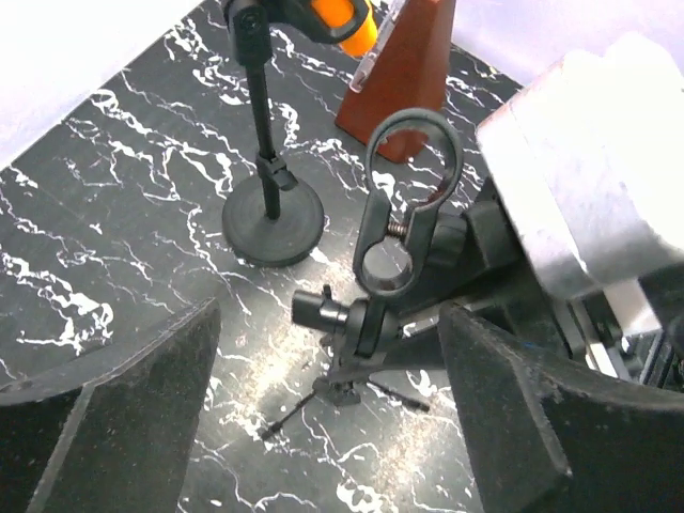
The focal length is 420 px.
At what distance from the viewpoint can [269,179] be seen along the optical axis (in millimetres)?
373

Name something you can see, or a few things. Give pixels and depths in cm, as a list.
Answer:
- round-based stand [273,219]: 46.5 cm

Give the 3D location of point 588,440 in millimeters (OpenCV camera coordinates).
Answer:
(39, 28, 64)

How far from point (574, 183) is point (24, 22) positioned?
52.8cm

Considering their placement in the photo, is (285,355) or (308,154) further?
(308,154)

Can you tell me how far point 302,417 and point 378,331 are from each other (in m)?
0.268

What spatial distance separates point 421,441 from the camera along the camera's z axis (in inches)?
16.76

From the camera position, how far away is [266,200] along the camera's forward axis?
16.62 inches

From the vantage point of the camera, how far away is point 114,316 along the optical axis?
1.417 feet

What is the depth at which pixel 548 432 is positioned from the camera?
76 millimetres

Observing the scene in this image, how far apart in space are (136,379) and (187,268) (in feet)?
1.268

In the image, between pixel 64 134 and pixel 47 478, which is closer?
pixel 47 478

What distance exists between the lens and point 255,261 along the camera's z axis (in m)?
0.458

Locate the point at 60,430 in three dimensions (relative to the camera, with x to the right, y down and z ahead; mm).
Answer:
(-43, 27, 65)

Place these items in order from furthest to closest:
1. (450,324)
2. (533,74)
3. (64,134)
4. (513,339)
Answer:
(533,74) → (64,134) → (450,324) → (513,339)

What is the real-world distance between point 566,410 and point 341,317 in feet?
0.454

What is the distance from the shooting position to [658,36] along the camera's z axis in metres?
0.481

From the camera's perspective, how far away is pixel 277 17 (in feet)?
0.704
